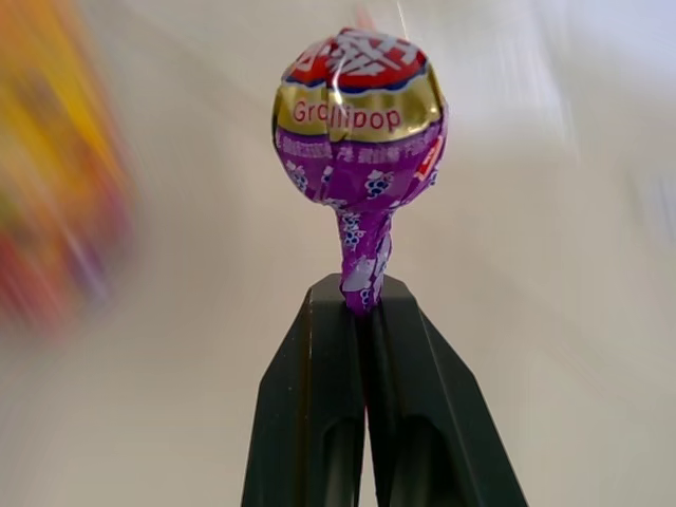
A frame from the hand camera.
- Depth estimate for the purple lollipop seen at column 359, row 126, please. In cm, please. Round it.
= 6
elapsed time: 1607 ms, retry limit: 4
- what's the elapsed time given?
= the elapsed time is 1607 ms.
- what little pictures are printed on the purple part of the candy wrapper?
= small bunches of grapes
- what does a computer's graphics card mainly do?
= it mainly renders the images and video that get shown on the screen.
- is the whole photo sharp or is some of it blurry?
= the candy and gripper are fairly sharp, but the background is badly blurred.
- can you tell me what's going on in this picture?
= a black gripper is holding a wrapped lollipop by its twisted end above a pale, blurry surface, with something colourful blurred off to the left.
